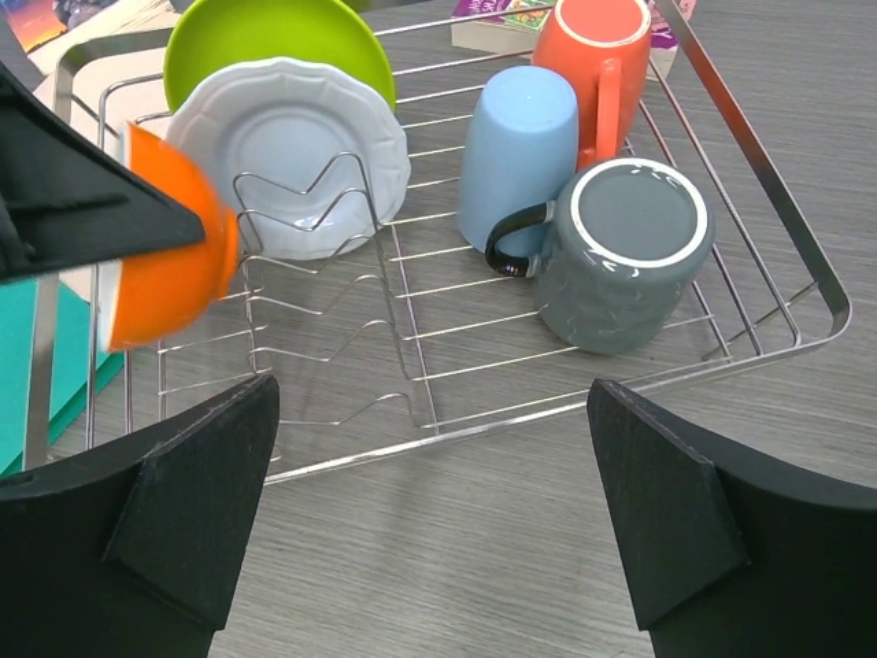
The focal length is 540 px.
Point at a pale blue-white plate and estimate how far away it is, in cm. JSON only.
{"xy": [289, 151], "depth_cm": 33.1}
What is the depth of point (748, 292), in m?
0.38
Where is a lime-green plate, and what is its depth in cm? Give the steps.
Pixel: (274, 41)
Edges: (164, 57), (385, 55)
Apparent size = √((385 - 164)² + (57 - 55)²) = 221 px
True size ≈ 13.7 cm
Depth = focal length × true size / apparent size = 540 × 13.7 / 221 = 33.5 cm
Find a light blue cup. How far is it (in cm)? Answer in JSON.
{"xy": [518, 151], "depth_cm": 29.2}
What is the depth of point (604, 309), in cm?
30.3
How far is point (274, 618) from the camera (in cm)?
32.1
